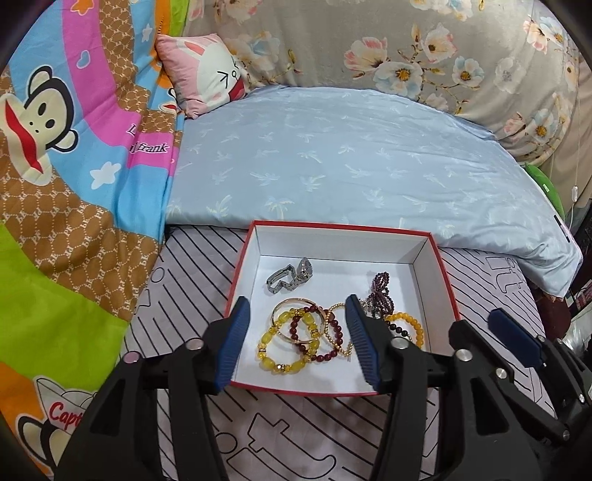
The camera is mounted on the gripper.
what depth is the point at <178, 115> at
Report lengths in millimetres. 562 mm from the camera.
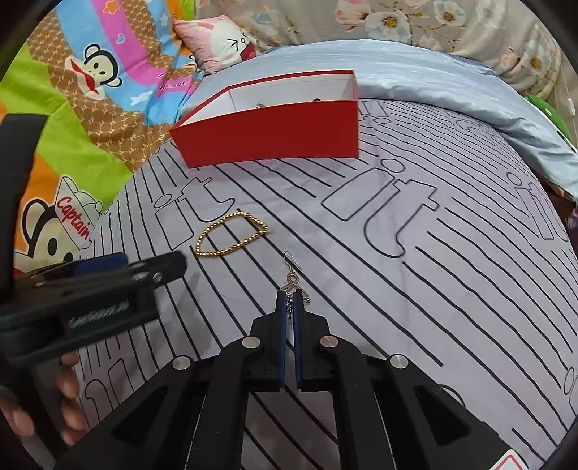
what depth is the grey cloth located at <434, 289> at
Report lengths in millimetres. 125 mm from the camera.
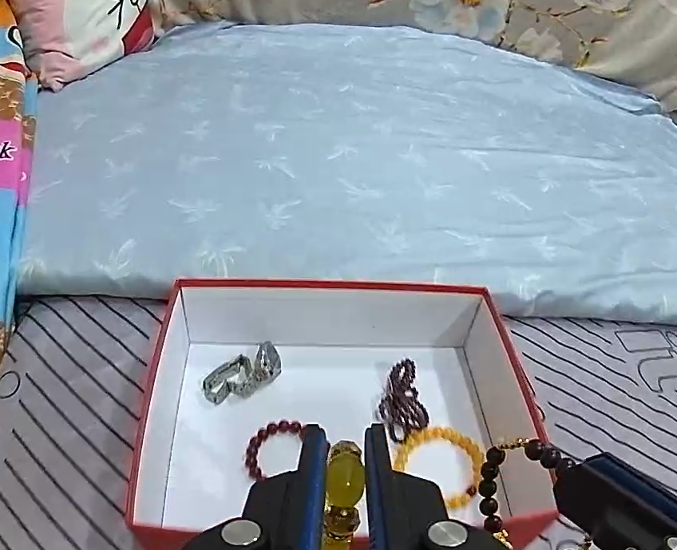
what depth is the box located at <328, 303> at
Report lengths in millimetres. 352 mm from the camera.
